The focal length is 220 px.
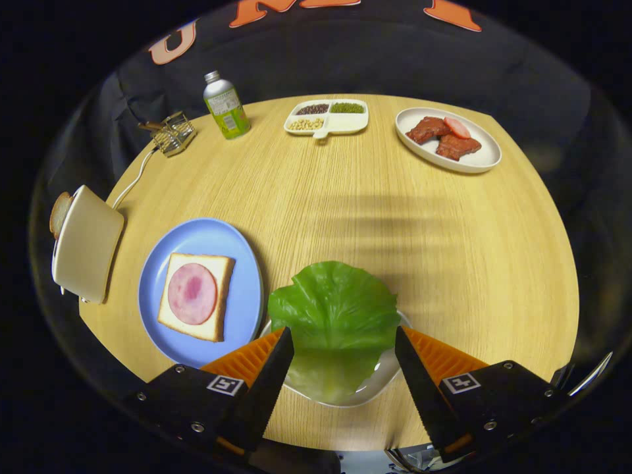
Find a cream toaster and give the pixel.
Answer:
(86, 245)

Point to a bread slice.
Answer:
(58, 213)

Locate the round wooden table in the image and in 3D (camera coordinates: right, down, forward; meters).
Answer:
[444,250], at (0.151, 0.017, 0.223)

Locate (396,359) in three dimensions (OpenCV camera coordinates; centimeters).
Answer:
(7.7, 14.3, 17.4)

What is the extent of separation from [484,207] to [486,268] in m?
0.106

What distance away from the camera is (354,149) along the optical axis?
326 mm

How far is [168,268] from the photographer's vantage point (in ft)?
0.816

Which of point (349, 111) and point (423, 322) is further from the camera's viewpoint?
point (349, 111)

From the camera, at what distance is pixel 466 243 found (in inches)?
8.68

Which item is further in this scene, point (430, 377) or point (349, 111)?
point (349, 111)

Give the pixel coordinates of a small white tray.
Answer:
(372, 389)

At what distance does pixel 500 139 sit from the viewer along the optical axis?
311 millimetres

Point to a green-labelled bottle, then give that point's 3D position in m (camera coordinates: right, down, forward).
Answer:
(226, 106), at (-0.187, -0.292, 0.321)

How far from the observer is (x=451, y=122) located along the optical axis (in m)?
0.289

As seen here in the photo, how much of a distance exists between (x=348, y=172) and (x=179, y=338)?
360 millimetres

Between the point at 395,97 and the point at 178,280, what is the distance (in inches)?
25.46

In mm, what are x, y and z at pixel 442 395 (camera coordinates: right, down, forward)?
(47, 73, 51)

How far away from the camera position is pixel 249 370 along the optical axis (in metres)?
0.085

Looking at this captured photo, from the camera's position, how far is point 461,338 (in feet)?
0.568

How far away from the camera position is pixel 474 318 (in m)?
0.178

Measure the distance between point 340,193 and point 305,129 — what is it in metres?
0.183

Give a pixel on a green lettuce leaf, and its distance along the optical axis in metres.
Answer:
[334, 315], 0.138 metres

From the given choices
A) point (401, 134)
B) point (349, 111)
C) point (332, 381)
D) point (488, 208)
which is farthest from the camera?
point (349, 111)
